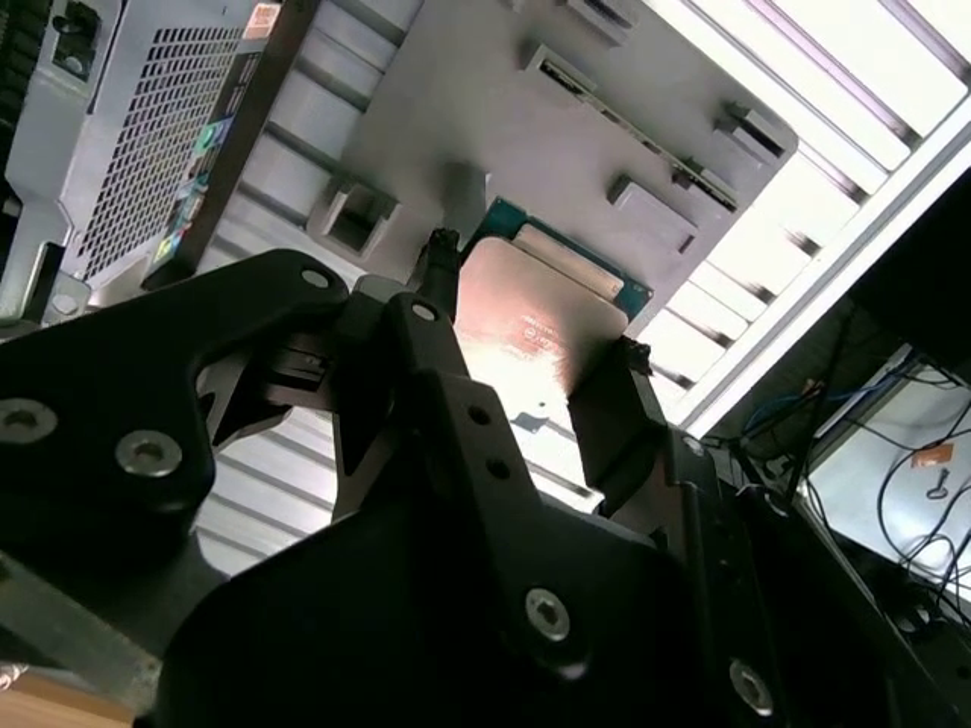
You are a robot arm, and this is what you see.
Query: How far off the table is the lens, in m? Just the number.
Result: 0.358
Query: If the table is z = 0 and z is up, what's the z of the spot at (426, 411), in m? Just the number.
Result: 0.289
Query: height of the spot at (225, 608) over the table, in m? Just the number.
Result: 0.320
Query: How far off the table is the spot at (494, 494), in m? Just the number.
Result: 0.304
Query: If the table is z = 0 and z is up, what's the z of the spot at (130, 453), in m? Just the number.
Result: 0.308
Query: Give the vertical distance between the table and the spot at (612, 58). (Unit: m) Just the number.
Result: 0.000
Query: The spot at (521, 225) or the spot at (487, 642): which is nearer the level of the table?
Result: spot at (521, 225)
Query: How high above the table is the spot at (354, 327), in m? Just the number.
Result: 0.264
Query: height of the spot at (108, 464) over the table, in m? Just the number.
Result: 0.310
